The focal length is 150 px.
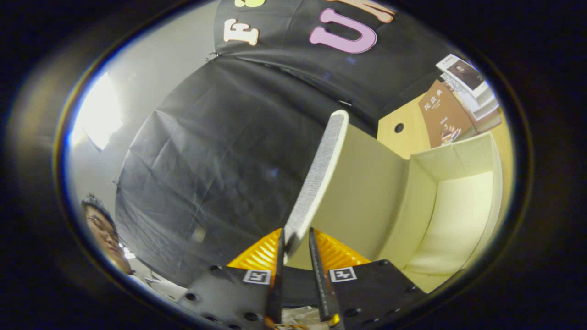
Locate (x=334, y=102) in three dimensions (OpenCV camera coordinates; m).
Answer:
(0.218, -0.458, 0.786)

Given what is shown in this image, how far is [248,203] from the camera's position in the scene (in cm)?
66.8

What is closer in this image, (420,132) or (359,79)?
(420,132)

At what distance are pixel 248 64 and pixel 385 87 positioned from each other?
88.6 centimetres

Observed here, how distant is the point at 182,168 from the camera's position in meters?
0.64

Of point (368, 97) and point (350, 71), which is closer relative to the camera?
point (350, 71)

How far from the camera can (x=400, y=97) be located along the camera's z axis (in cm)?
58.7

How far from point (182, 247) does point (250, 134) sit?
81.8 centimetres

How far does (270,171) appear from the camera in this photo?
71.4cm

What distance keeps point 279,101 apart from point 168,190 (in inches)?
33.78

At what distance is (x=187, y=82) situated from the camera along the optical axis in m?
0.72

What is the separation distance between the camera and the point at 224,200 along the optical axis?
25.52 inches

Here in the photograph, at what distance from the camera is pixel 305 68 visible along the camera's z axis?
2.298ft

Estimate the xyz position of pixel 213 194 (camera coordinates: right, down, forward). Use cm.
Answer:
(-40.3, 13.3, 64.5)

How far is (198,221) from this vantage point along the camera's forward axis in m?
0.59

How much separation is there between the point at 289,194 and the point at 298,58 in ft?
2.90

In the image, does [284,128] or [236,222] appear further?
[284,128]

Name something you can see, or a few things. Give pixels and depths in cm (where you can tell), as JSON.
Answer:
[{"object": "light wooden panel", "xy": [408, 132], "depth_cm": 45.9}, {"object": "storage box", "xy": [453, 197]}, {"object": "bright lamp", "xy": [98, 112]}]
